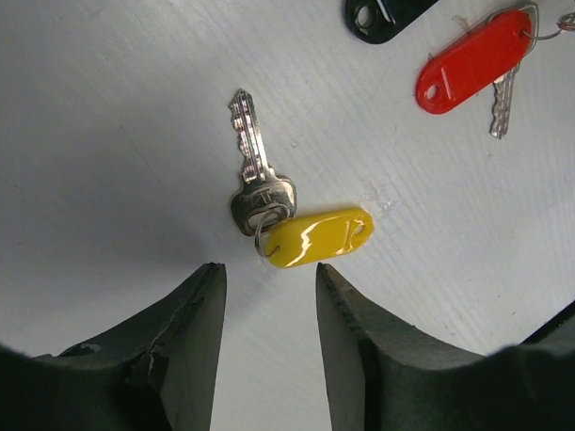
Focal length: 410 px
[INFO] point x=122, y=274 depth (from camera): 5.7 inches
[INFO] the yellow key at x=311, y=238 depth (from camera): 6.5 inches
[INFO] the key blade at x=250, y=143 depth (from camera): 5.5 inches
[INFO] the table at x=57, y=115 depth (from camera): 4.5 inches
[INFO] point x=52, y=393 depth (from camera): 1.6 inches
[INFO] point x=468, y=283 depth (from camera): 9.2 inches
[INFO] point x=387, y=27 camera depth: 5.4 inches
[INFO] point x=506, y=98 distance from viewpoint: 6.9 inches
